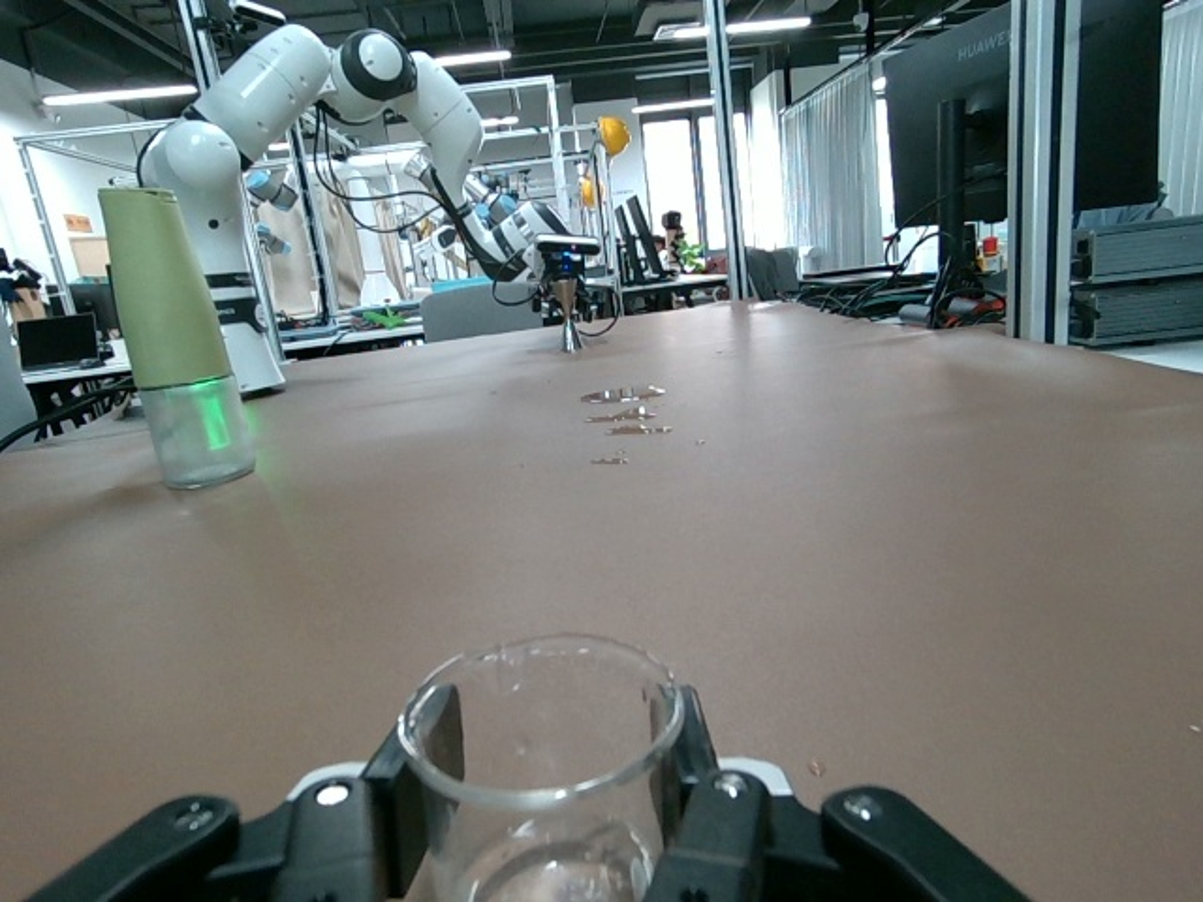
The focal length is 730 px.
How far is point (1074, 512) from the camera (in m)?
0.334
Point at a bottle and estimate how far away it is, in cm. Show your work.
Pixel: (181, 367)
Endpoints: (129, 187), (215, 483)
Apparent span = √((215 - 129)² + (483 - 187)²) = 308 px
Actual span ≈ 23.1 cm
Depth = focal length · actual span / apparent span = 730 · 23.1 / 308 = 54.8 cm
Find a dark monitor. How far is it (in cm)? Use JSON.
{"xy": [963, 64], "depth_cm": 118.3}
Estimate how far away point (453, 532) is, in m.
0.411
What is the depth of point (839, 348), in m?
0.896
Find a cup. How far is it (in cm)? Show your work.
Pixel: (549, 812)
Endpoints: (414, 768), (664, 768)
Apparent span = 664 - 414 = 250 px
Actual span ≈ 4.3 cm
Depth = focal length · actual span / apparent span = 730 · 4.3 / 250 = 12.6 cm
